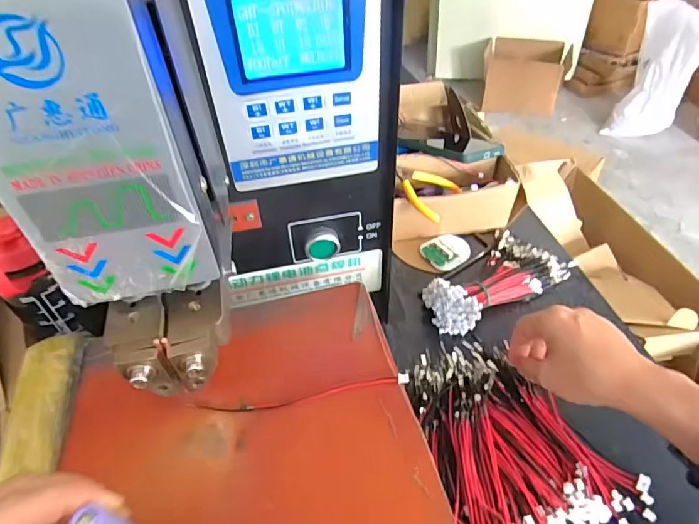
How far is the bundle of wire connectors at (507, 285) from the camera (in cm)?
50.3
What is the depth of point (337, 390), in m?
0.299
